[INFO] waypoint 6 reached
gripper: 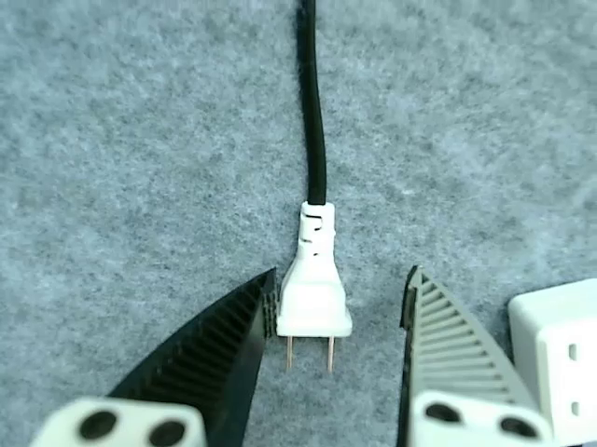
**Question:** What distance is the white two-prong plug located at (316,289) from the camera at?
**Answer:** Approximately 122 mm

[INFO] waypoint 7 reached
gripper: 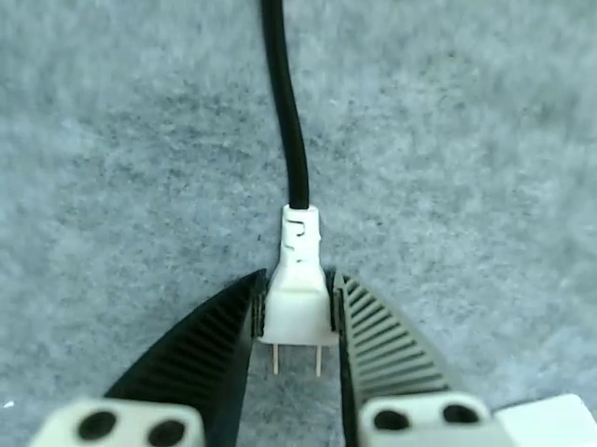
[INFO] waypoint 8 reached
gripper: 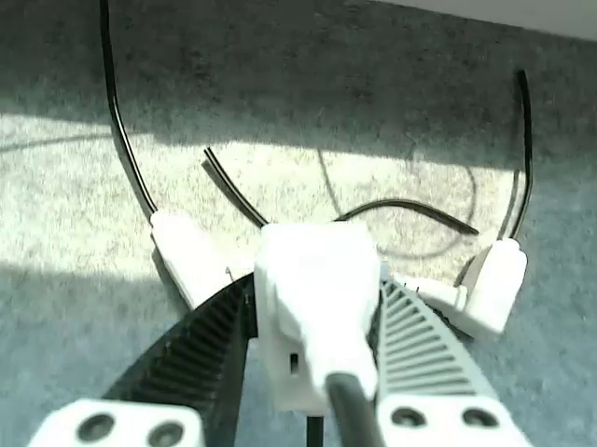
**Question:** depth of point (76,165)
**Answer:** Approximately 224 mm

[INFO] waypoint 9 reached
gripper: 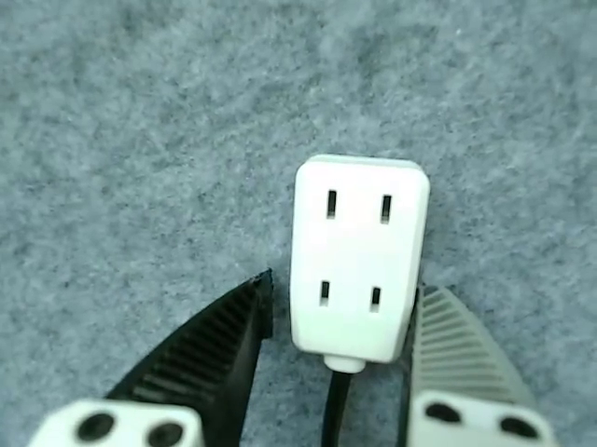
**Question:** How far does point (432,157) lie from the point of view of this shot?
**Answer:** Approximately 108 mm

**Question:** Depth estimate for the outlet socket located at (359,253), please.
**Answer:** Approximately 102 mm

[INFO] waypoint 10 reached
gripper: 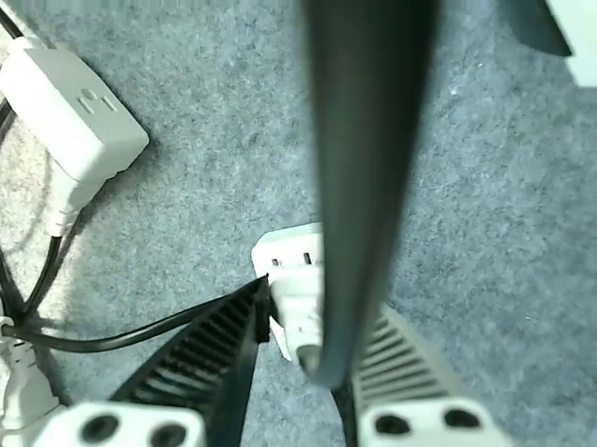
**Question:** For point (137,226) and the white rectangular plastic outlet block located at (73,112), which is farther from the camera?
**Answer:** Point (137,226)

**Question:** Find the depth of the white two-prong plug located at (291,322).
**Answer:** Approximately 120 mm

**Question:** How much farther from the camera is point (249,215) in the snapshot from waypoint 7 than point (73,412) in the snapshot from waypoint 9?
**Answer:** 46 mm

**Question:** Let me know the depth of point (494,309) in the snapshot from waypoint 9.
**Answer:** Approximately 120 mm

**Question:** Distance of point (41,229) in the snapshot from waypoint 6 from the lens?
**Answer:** Approximately 124 mm

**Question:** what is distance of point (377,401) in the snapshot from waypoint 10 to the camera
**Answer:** Approximately 80 mm

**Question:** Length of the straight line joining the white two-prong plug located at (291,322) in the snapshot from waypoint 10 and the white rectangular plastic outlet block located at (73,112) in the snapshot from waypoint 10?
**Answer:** Approximately 105 mm

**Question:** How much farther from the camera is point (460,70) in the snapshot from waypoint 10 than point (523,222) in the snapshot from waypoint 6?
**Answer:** 22 mm

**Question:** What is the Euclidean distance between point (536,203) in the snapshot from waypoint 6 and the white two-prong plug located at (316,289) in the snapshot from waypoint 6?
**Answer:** Approximately 69 mm

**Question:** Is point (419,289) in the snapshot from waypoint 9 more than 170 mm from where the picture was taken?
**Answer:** Nope

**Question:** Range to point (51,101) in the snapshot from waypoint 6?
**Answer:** Approximately 112 mm

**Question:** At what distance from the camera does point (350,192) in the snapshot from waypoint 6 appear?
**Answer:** Approximately 121 mm

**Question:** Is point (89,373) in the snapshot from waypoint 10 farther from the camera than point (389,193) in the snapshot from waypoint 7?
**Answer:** Yep

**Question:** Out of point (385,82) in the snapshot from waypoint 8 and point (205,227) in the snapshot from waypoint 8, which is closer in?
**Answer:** Point (205,227) in the snapshot from waypoint 8

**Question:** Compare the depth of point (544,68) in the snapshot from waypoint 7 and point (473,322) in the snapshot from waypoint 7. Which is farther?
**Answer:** Point (473,322) in the snapshot from waypoint 7

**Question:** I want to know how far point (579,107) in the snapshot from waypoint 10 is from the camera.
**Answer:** Approximately 143 mm

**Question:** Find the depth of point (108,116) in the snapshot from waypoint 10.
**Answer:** Approximately 158 mm

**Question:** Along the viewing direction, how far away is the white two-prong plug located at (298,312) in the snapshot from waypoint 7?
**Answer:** Approximately 123 mm

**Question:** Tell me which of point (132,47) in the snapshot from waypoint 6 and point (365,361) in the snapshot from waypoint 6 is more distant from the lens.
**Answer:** Point (365,361) in the snapshot from waypoint 6

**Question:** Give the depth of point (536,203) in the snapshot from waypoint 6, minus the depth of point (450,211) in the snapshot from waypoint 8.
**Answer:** -137 mm

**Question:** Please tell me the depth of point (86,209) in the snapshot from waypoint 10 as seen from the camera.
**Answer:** Approximately 186 mm

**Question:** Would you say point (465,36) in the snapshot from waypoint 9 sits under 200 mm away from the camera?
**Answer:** Yep

